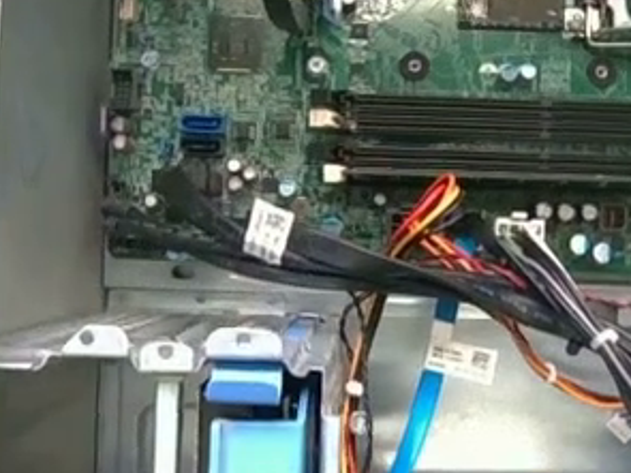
**Work out how far pixel [159, 120] is from the camera's viewpoint.
1: 6.6 inches 2: 13.4 inches**
2

**Tell me: pixel [311, 358] or pixel [535, 191], which is nearer the camera?
1: pixel [535, 191] 2: pixel [311, 358]**
2

**which is nearer, pixel [221, 394] or pixel [232, 292]
1: pixel [221, 394] 2: pixel [232, 292]**
1

**Let me know how far beyond pixel [300, 367] pixel [249, 313] sits along the viewing direction.
1: 2.5 inches 2: 5.5 inches**
2

**Please compute the straight-line distance between pixel [300, 367] and pixel [159, 120].
1: 6.6 inches 2: 3.6 inches**
1

